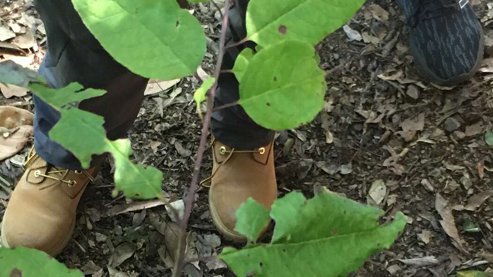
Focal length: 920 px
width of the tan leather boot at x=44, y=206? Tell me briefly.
The tan leather boot at x=44, y=206 is approximately 0.4 feet in width.
